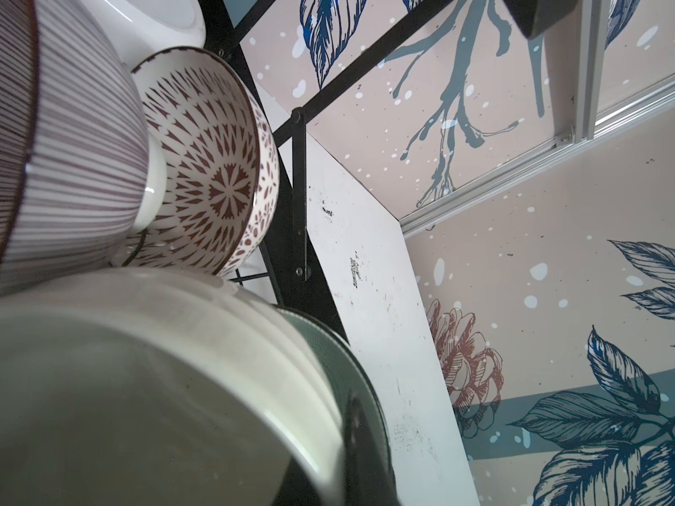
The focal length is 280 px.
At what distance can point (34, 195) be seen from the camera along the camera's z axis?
0.061m

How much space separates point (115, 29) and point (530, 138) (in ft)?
2.371

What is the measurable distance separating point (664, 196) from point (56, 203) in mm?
785

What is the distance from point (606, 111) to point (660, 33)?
12.6 cm

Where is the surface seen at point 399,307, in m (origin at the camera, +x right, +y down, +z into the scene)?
(0.112, 0.092, 0.514)

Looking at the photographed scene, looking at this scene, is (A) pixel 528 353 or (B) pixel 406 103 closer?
(B) pixel 406 103

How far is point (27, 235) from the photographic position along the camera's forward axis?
2.50 inches

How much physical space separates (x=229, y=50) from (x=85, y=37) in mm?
200

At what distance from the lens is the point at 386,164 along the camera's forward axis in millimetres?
625

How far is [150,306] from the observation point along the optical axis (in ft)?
0.197

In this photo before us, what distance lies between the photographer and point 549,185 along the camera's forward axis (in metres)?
0.624

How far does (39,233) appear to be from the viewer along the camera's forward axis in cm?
6.5

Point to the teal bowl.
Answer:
(333, 346)

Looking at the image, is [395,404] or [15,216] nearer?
[15,216]

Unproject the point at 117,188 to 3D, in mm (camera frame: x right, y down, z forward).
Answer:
(-64, -18, 82)

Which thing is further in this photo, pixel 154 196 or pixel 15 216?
pixel 154 196

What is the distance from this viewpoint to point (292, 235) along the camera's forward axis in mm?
215

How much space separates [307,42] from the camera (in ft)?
1.342
